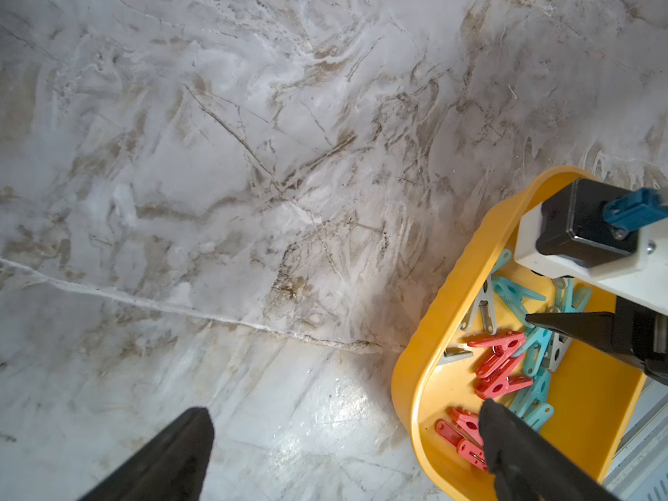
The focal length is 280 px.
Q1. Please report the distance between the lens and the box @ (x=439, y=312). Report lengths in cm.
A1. That's 20.6 centimetres.

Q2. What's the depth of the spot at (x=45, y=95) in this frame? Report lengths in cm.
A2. Roughly 20.5 centimetres from the viewpoint.

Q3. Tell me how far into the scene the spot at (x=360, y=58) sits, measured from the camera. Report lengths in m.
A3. Roughly 0.251 metres from the viewpoint.

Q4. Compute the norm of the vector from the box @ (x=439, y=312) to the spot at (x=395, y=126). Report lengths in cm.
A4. Around 15.7 centimetres, point to point.

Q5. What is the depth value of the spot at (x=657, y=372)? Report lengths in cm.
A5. Close to 14.6 centimetres.

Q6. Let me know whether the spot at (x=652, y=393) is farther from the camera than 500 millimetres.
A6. No.

